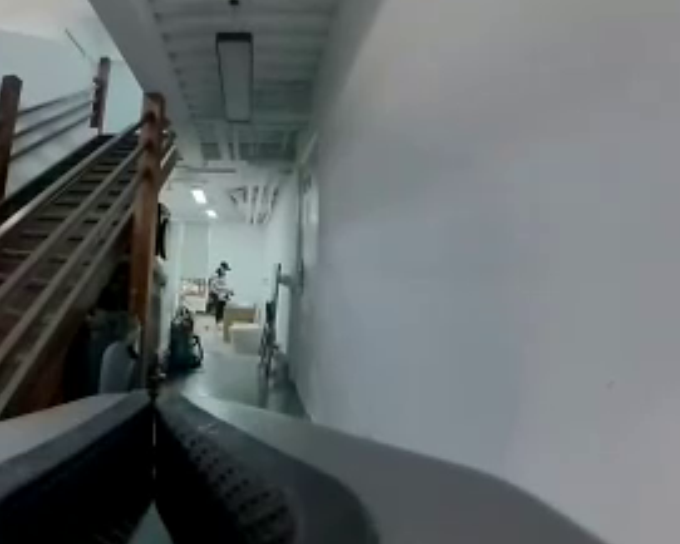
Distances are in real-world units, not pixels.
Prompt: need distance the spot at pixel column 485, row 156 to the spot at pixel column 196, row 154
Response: 3.75m.

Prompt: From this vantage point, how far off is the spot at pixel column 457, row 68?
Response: 0.94m.

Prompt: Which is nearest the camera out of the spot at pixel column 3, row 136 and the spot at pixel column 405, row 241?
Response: The spot at pixel column 405, row 241.

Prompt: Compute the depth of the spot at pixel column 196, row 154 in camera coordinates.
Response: 3.95m.

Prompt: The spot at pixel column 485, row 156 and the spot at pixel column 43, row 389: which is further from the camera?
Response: The spot at pixel column 43, row 389.

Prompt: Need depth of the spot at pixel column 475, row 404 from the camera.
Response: 0.89m.

